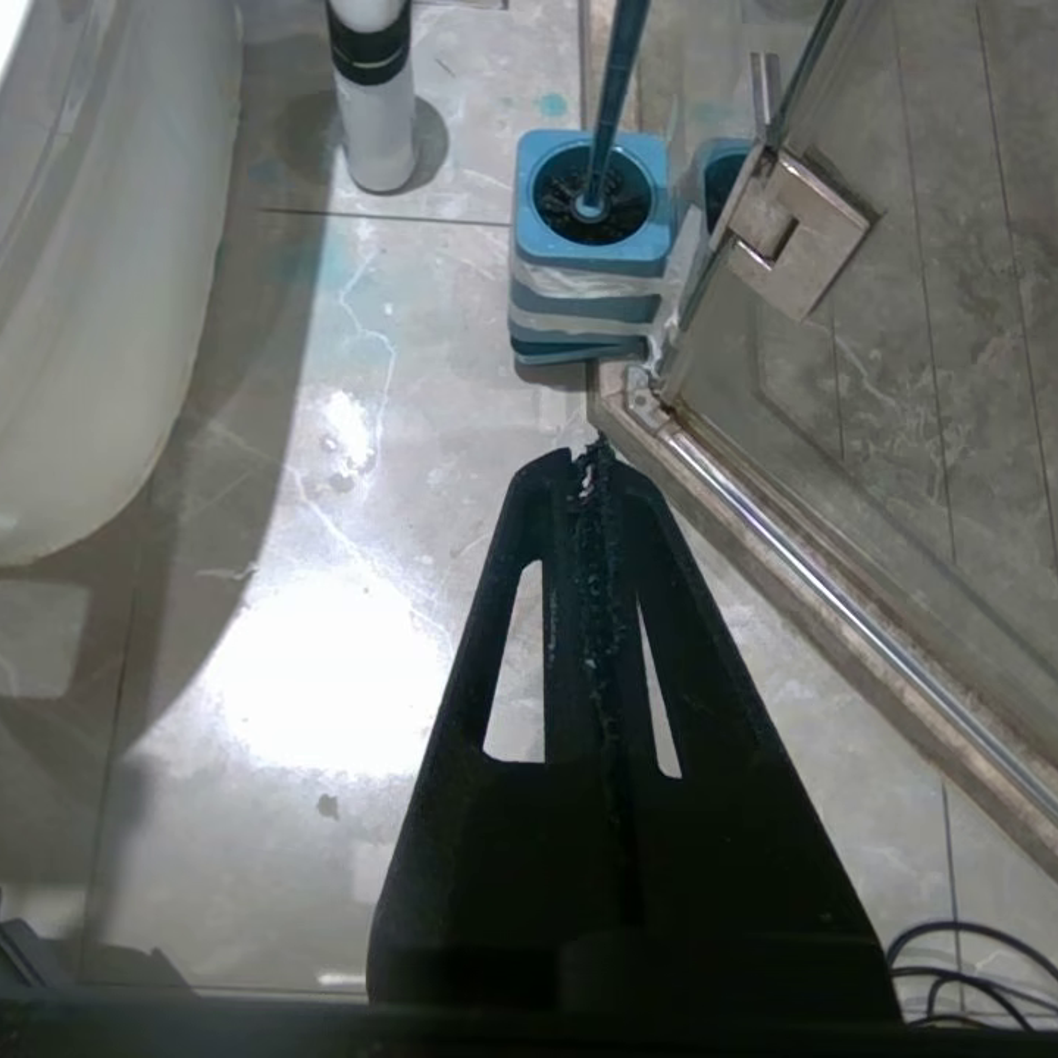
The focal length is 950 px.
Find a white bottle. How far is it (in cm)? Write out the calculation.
Pixel: (369, 83)
Endpoints: (337, 97), (413, 93)
Span in pixels = sqrt((413 - 337)**2 + (97 - 93)**2) = 76 px
Physical span ~ 5.5 cm
Distance from the camera = focal length * physical span / span in pixels = 950 * 5.5 / 76 = 68.8 cm
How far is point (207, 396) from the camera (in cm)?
72.2
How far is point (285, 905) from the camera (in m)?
0.607
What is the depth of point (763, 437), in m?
0.589
